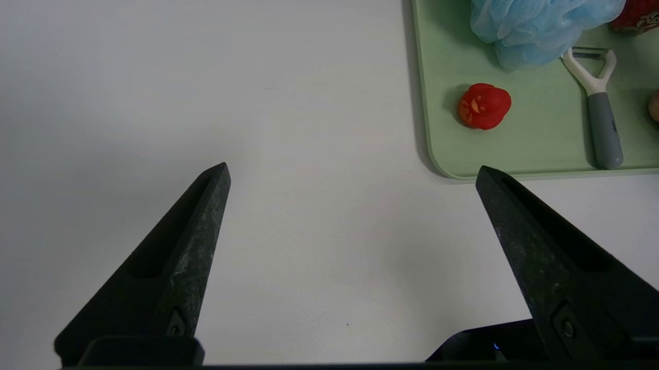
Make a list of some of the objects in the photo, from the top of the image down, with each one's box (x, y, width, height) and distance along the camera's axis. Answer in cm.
green tray: [413, 0, 246, 179], 35.6 cm
blue mesh bath sponge: [471, 0, 154, 69], 29.7 cm
grey and white peeler: [561, 47, 62, 122], 35.0 cm
red tomato: [458, 83, 54, 47], 31.5 cm
brown round object: [648, 90, 11, 32], 38.2 cm

